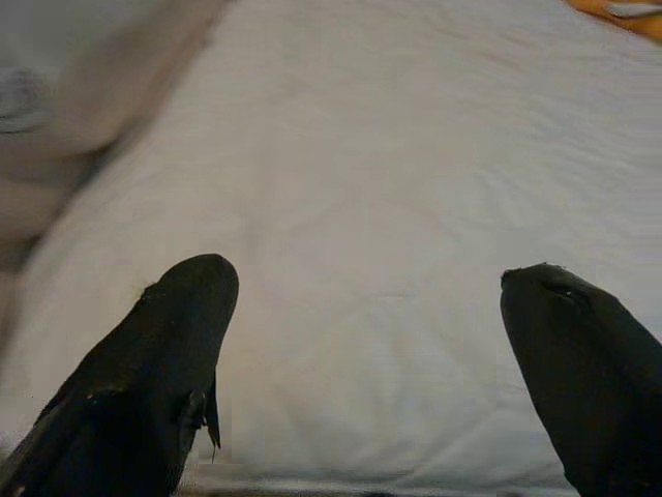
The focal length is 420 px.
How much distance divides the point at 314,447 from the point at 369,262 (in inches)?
5.60

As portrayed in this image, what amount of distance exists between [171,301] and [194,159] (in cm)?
37.0

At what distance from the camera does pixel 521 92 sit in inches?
23.00

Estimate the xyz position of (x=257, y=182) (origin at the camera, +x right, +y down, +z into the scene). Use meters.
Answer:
(-0.072, -0.064, 0.399)

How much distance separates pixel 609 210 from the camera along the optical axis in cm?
41.3

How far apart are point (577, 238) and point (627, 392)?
37.0 cm

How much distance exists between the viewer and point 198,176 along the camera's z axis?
398mm

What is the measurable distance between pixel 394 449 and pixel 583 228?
273 millimetres

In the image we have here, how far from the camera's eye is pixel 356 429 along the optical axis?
0.272 meters

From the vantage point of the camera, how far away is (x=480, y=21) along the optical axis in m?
0.808

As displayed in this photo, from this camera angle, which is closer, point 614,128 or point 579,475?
point 579,475

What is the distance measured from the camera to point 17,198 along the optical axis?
31.4 cm

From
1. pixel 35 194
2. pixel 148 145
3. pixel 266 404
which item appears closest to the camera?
pixel 266 404

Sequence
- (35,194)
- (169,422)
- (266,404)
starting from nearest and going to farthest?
1. (169,422)
2. (266,404)
3. (35,194)

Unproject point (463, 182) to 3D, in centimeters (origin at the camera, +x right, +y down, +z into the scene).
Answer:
(13.2, -6.9, 42.8)

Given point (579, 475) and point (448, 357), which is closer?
point (579, 475)

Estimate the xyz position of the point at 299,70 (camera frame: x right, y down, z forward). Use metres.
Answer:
(-0.047, -0.247, 0.579)

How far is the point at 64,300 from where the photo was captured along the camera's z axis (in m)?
0.292

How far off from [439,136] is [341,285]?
25.7 centimetres

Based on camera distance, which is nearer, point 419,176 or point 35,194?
point 35,194

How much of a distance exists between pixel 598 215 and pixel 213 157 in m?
0.381

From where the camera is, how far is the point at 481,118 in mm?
524

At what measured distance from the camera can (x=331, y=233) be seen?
14.16 inches
